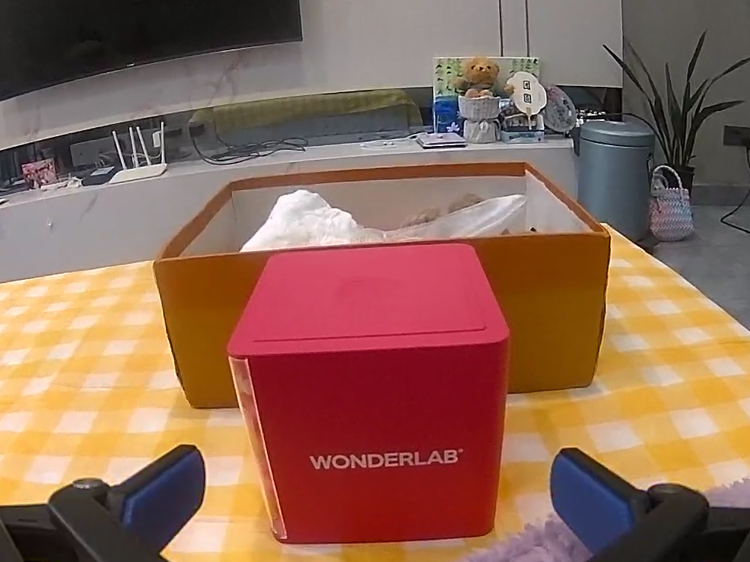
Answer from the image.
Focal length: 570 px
**Question:** To place the orange box at pixel column 547, row 273 at the red box at pixel column 370, row 358, which direction across the image would it travel, left or right?
**Answer:** left

**Question:** Is the red box at pixel column 370, row 358 under 9.3 inches across?
**Answer:** yes

**Question:** The spot occupied by the red box at pixel column 370, row 358 is where the brown plush bear at pixel column 479, row 74 needs to end up; what move in the camera's left/right, up/down and forward/back directions gets it there? Report lengths in inches.
**Answer:** 13.2 inches to the left, 33.1 inches down and 62.3 inches back

**Question:** Relative to the orange box at pixel column 547, row 273, is the red box at pixel column 370, row 358 up or down in the image?
**Answer:** down

**Question:** Is the red box at pixel column 370, row 358 closer to the camera than the orange box at pixel column 547, row 273? Answer closer if so, farther if not.
**Answer:** closer

